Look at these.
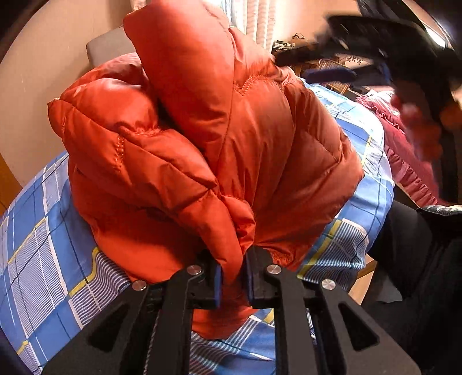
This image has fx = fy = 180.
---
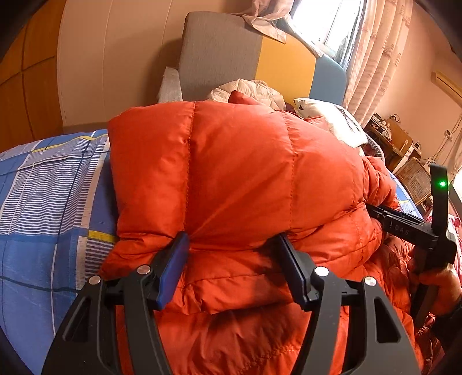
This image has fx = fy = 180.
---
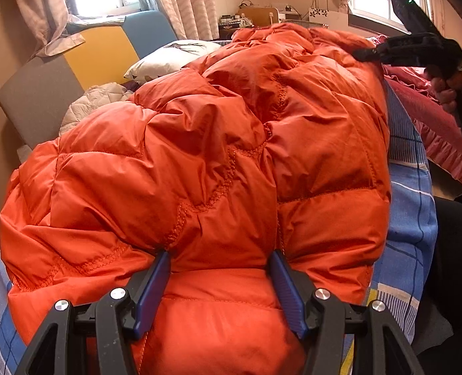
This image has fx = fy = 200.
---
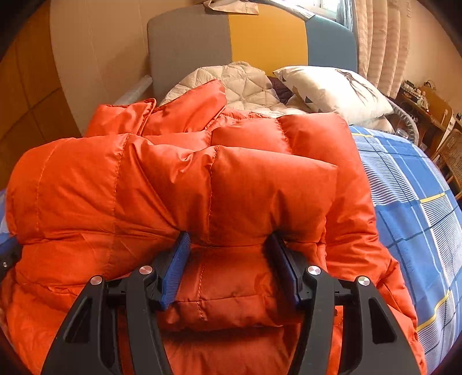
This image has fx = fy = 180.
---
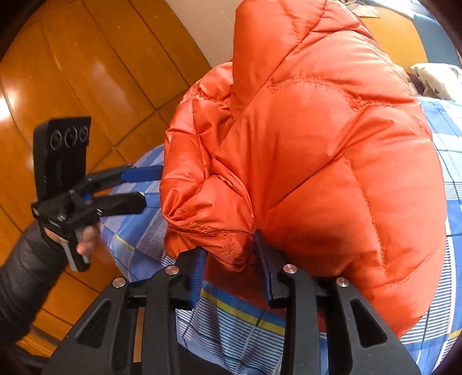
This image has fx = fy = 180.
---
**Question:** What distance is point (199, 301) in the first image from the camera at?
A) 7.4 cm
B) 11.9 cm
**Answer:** A

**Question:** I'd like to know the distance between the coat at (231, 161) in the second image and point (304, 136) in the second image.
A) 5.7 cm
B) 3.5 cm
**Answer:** A

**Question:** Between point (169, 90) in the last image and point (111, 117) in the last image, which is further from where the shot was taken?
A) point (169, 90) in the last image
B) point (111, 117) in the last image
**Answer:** A

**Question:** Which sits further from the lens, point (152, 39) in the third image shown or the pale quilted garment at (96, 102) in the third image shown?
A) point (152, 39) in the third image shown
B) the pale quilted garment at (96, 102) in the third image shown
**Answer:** A

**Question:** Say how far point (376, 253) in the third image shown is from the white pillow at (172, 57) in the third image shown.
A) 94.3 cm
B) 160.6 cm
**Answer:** A

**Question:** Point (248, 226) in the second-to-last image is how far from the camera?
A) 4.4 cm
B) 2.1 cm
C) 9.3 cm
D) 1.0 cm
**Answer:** C

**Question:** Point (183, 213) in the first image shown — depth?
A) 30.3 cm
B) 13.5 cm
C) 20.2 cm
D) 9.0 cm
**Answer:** D

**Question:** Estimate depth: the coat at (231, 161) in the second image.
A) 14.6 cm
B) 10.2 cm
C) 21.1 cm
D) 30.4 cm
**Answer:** B

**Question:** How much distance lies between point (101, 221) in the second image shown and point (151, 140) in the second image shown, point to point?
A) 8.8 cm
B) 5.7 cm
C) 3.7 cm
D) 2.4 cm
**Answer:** A

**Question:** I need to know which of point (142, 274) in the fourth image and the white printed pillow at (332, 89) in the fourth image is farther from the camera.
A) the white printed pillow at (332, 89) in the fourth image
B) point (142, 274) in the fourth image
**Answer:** A

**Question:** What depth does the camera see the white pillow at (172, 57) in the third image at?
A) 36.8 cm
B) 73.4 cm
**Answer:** B

